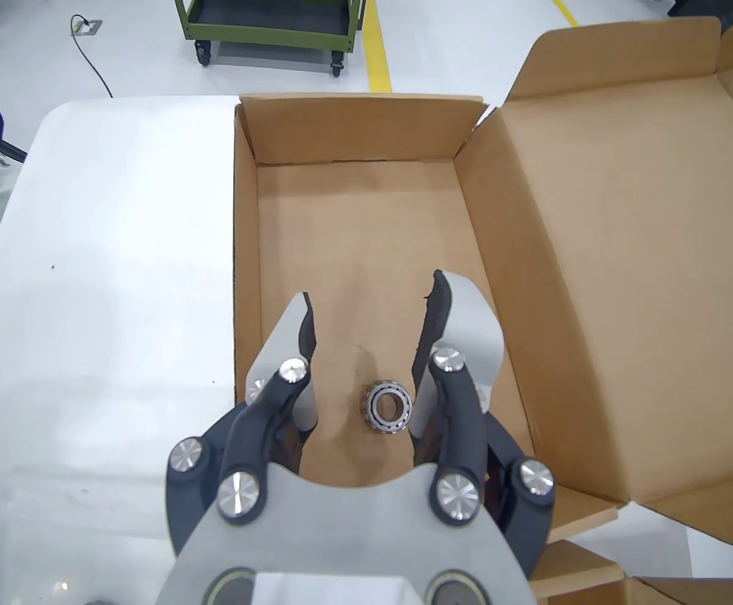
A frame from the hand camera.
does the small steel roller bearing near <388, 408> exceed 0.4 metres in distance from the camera no
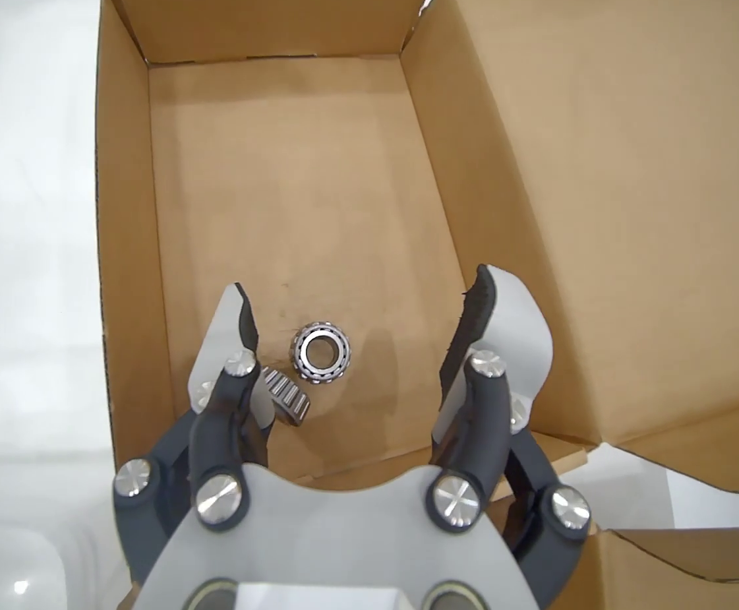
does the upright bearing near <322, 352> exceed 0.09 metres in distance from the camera yes
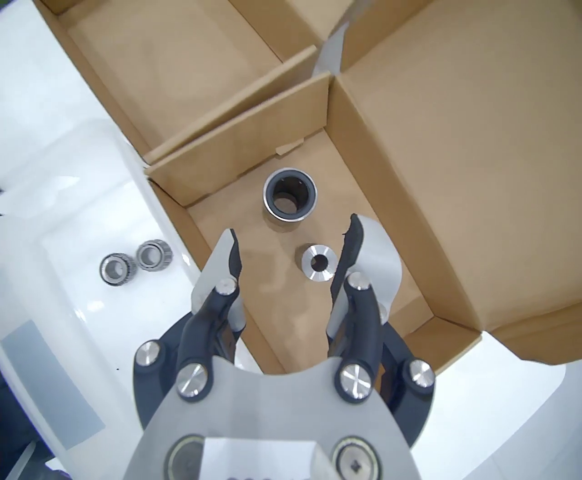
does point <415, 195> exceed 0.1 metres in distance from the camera yes
